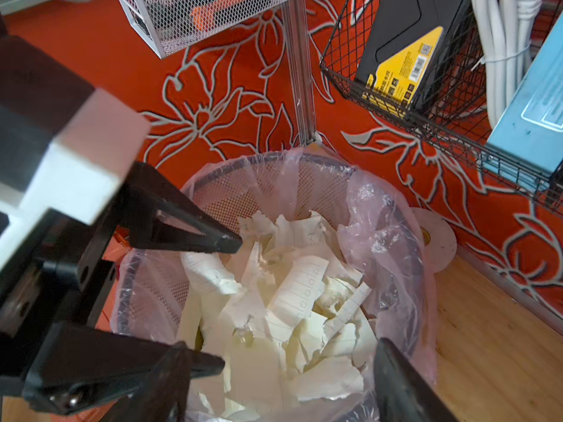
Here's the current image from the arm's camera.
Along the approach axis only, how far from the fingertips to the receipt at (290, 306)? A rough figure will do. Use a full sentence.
The gripper's remaining advance to be level with the receipt at (290, 306) is 13cm.
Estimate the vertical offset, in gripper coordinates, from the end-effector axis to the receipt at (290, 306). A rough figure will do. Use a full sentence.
For the arm to point straight at the receipt at (290, 306), its up/down shift in the tool frame is 12cm down.
